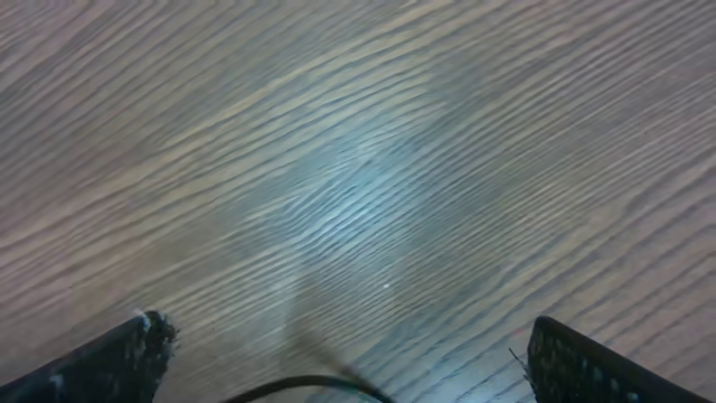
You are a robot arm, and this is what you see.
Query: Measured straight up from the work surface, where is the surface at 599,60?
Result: roughly 0.0 centimeters
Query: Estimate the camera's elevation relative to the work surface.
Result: roughly 20.8 centimeters
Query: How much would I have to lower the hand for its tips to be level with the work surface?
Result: roughly 11.0 centimeters
